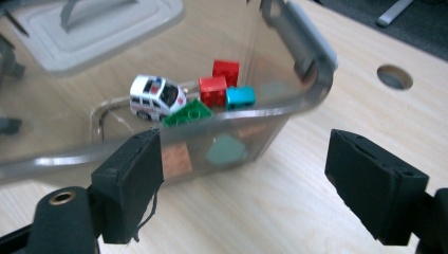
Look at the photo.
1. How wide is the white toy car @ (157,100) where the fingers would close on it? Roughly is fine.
6 centimeters.
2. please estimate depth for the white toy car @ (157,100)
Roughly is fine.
25 centimeters.
